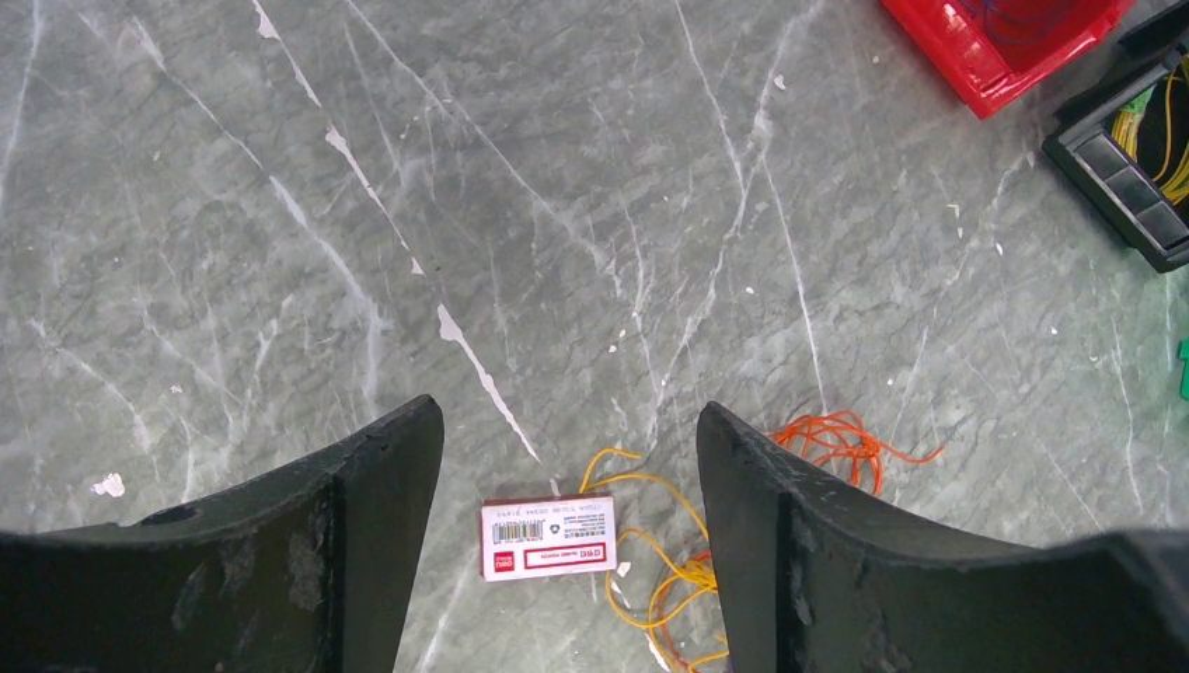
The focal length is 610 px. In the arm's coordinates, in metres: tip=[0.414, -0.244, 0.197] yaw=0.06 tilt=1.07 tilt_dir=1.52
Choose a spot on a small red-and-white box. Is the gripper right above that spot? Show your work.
Small red-and-white box: pixel (547, 533)
Going straight down, the gripper lands at: (517, 429)
Error right in the picture ≈ 0.016 m
Error up in the picture ≈ -0.053 m
Picture right, in the arm's axes = (cos(yaw), sin(yaw)) = (cos(0.06), sin(0.06)) = (0.998, 0.060)
Picture up, in the arm's axes = (-sin(yaw), cos(yaw)) = (-0.060, 0.998)
Move = error right * picture right + error up * picture up = 0.016 * (0.998, 0.060) + (-0.053) * (-0.060, 0.998) = (0.019, -0.052) m
New position = tip + move = (0.414, -0.244) + (0.019, -0.052) = (0.433, -0.296) m
Distance to move = sqrt(0.019^2 + (-0.052)^2) = 0.055 m
Lined up (within 0.02 m)? 0.055 >= 0.02, so no
